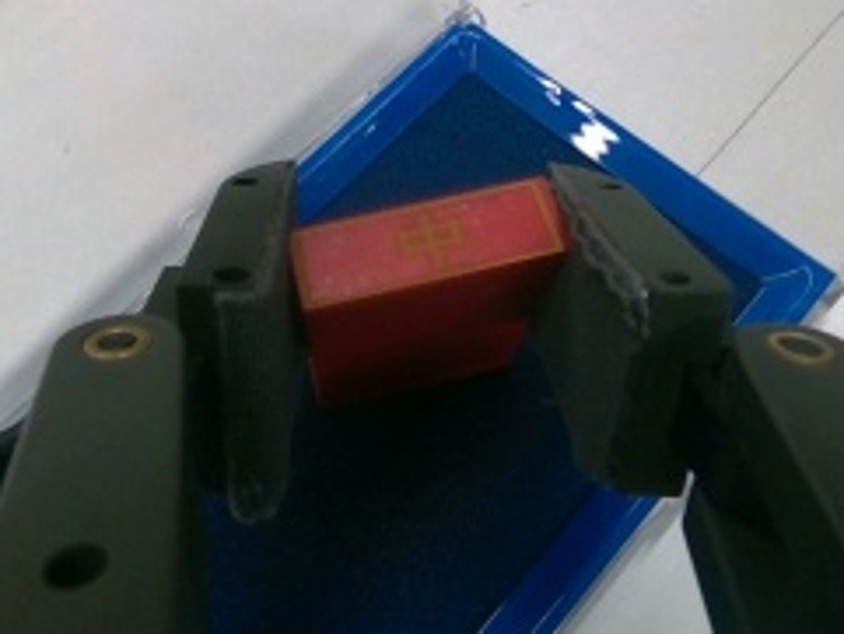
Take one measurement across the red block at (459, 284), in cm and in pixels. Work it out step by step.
True size ≈ 3.0 cm
Edges: (307, 318), (563, 262)
Size in pixels = √((563 − 307)² + (318 − 262)²) = 262 px
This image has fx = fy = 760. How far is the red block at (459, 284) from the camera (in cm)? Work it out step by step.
Distance = focal length × true size ÷ size in pixels = 760 × 3.0 ÷ 262 = 8.7 cm
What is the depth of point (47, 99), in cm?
16.7
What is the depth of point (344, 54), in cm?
16.8
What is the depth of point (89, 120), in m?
0.164
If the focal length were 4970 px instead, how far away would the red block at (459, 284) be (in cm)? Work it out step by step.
Distance = focal length × true size ÷ size in pixels = 4970 × 3.0 ÷ 262 = 56.9 cm
